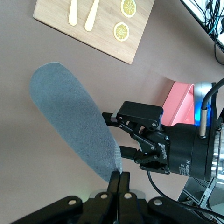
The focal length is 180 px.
> How far away does the grey cloth @ x=69, y=117 sit from the point where this was shot, in centimetres?
~17.7 centimetres
> Teleop here, how wide is the grey cloth @ x=69, y=117 so I can set the jaws, in centimetres?
~4.5 centimetres
> how long the grey cloth @ x=69, y=117 in real life
Use centimetres.
~12.9 centimetres
